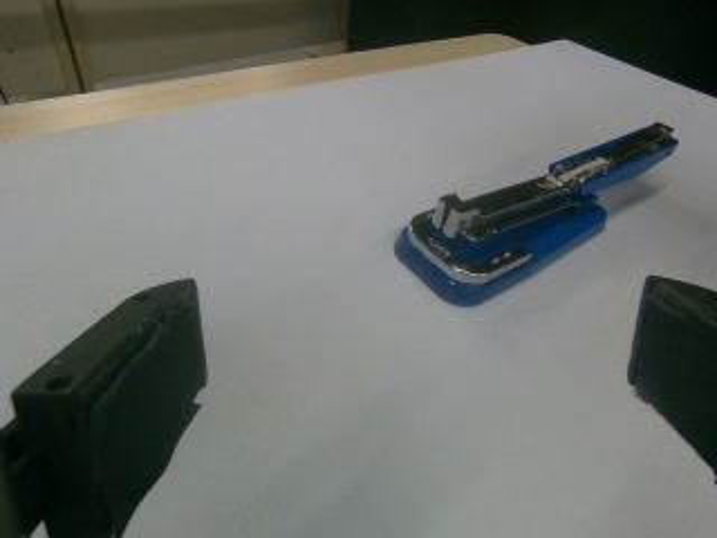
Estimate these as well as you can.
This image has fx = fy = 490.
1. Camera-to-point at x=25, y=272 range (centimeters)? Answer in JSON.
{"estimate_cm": 22.1}
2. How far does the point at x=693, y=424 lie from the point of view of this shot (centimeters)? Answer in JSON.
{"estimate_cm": 7.6}
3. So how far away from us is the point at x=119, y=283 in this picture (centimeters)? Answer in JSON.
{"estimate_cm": 22.2}
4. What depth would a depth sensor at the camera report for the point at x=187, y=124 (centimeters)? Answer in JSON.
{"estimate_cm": 33.5}
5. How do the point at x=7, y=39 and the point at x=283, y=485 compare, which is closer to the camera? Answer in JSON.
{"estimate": "point at x=283, y=485"}
